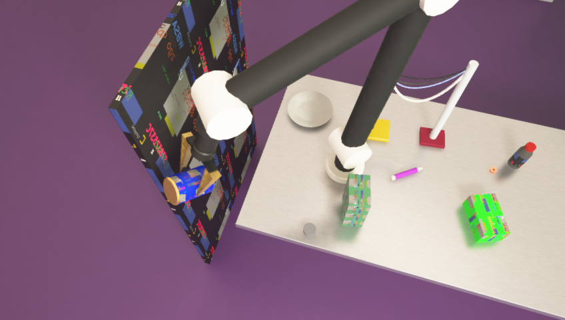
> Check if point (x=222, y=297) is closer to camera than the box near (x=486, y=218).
no
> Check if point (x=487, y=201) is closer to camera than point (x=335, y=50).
no
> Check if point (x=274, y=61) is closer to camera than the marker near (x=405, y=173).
yes
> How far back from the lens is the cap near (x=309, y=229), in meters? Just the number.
1.22
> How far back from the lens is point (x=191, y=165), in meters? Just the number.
1.30
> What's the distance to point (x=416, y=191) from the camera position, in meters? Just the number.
1.30
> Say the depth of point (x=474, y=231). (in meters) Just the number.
1.21
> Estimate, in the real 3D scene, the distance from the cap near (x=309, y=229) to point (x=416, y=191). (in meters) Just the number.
0.38
